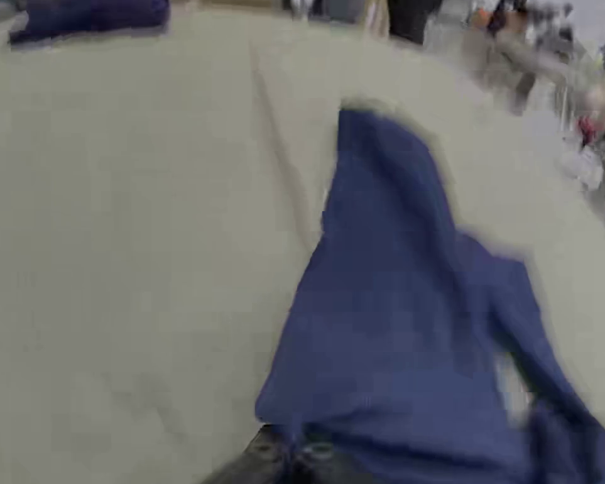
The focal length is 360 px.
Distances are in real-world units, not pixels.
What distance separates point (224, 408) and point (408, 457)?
105 mm

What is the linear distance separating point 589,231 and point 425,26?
117.8 centimetres

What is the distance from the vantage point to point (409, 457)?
0.160m

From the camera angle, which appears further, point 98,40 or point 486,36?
point 486,36

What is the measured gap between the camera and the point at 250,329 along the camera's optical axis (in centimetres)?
22.1

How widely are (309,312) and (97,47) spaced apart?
56.9cm

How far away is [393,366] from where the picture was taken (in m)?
0.192

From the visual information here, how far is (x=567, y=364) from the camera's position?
0.268 metres

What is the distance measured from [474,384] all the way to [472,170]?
34.8 centimetres

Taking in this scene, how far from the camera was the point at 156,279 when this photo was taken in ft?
0.743

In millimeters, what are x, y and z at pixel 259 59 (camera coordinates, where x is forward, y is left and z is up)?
(530, 67, 297)

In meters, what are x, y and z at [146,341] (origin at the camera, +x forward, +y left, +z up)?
(0.197, 0.095, -0.059)

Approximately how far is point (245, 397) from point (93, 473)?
98 mm

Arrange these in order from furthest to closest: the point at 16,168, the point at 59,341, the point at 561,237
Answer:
the point at 561,237, the point at 16,168, the point at 59,341

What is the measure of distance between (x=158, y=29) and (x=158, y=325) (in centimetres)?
59.7

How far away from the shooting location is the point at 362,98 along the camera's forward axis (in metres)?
0.513

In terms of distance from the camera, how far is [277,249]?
0.884 ft

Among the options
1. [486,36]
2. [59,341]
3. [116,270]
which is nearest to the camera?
[59,341]

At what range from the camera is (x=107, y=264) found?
8.80 inches

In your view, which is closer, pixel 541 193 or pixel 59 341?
pixel 59 341

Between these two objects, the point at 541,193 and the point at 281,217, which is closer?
the point at 281,217

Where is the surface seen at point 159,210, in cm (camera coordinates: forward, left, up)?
(26.7, 11.2, 2.6)

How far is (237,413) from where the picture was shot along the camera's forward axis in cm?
18.4
